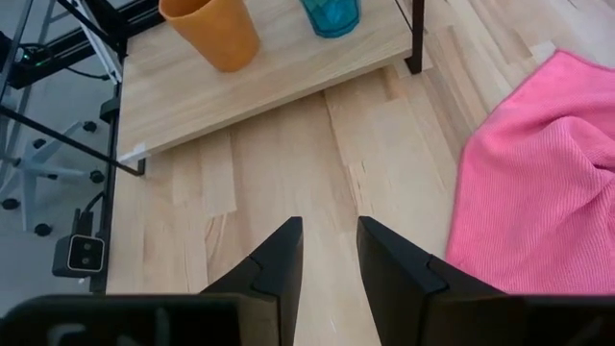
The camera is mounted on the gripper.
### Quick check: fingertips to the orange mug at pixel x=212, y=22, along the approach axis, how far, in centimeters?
Approx. 26.8 centimeters.

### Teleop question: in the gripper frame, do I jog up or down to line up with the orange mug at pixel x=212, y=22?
To aim directly at the orange mug at pixel x=212, y=22, the end effector must shift, in its own frame, up.

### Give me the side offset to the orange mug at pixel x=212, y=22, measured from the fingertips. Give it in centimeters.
I'd say 10.9 centimeters to the left.

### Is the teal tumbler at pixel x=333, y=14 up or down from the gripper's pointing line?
Move the gripper up.

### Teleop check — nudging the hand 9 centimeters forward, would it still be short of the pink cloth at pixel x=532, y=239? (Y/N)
Y.

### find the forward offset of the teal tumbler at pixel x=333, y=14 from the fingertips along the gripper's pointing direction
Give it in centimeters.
Approx. 29.3 centimeters.

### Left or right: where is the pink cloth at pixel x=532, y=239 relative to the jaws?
From what I can see, right.

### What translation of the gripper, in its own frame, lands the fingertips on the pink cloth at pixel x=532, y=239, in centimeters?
It's 18.3 centimeters to the right, 8.7 centimeters down and 13.0 centimeters forward in the gripper's frame.

